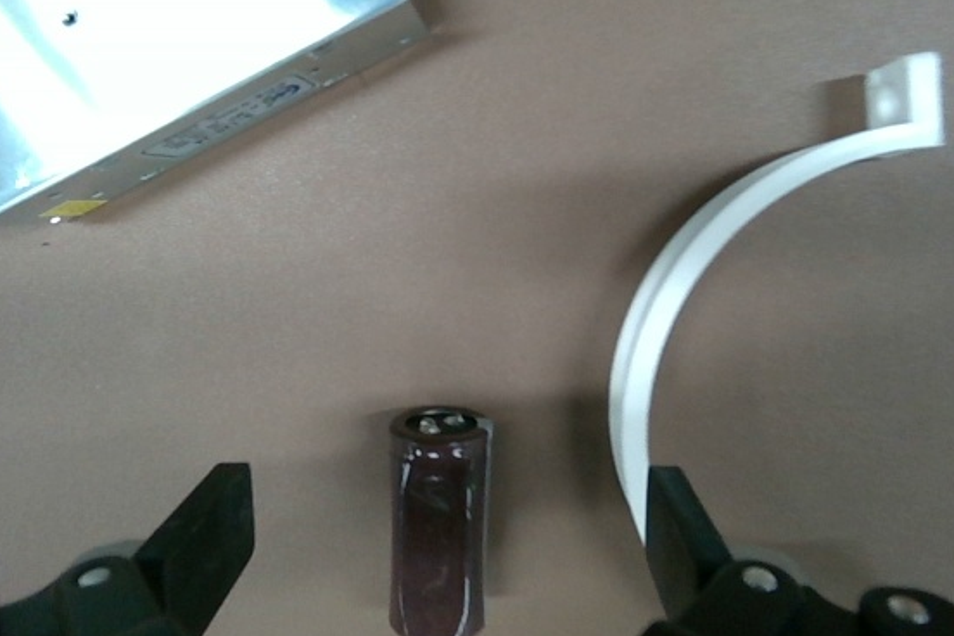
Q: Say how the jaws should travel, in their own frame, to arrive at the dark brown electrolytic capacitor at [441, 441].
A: Left 4 millimeters / up 6 millimeters / forward 24 millimeters
